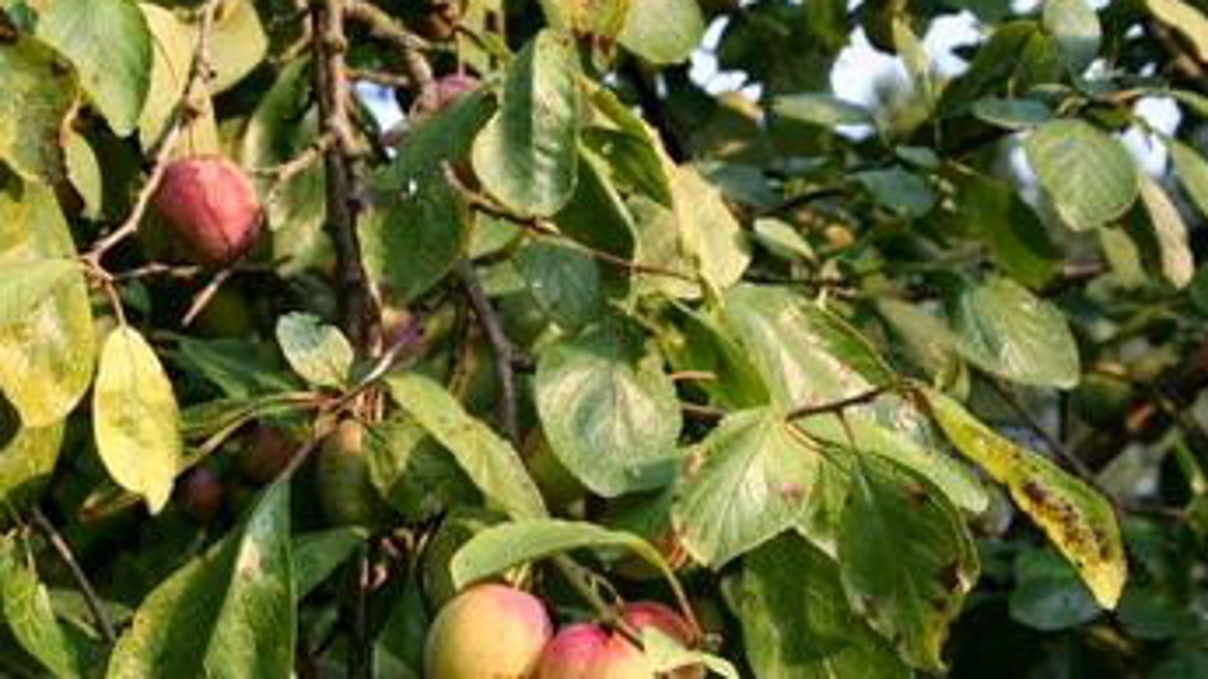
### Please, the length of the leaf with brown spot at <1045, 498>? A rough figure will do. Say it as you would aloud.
three inches

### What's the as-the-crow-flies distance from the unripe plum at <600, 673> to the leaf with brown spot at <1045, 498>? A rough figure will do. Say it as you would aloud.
five inches

